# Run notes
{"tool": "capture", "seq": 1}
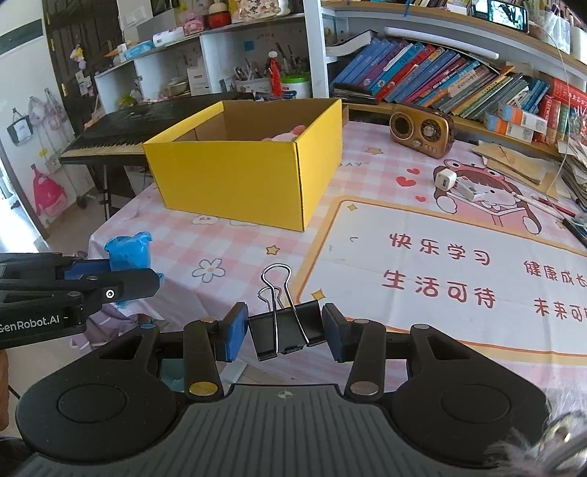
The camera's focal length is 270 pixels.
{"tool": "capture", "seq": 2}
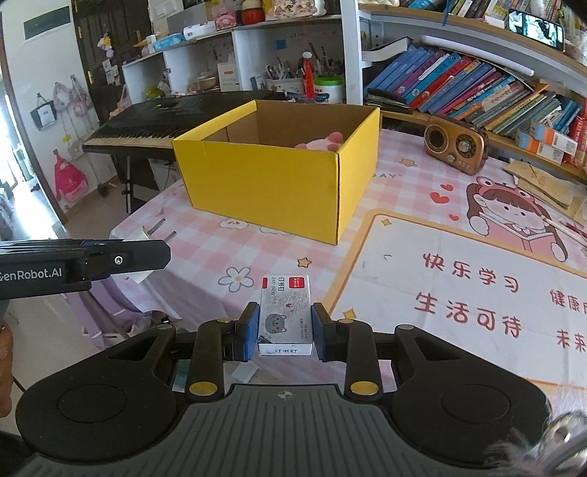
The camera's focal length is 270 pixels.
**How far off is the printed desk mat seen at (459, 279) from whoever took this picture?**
26.7 cm.

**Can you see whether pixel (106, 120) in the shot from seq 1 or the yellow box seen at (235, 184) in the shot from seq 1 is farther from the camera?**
Pixel (106, 120) in the shot from seq 1.

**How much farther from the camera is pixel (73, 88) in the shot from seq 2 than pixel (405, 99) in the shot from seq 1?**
92.5 cm.

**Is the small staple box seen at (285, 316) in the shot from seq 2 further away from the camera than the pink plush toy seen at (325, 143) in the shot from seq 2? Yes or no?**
No.

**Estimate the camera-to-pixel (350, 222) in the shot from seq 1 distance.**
35.0 cm.

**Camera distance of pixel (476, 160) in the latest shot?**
40.7 cm.

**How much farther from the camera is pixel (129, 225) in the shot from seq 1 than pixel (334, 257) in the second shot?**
8.9 cm.

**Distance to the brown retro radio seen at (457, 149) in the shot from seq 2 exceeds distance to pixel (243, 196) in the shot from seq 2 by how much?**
8.3 cm.

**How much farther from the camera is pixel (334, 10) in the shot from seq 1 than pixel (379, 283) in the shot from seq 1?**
28.4 cm.

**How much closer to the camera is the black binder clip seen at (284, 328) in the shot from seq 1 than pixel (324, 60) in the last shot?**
65.0 cm.

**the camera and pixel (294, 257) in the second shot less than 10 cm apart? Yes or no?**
No.

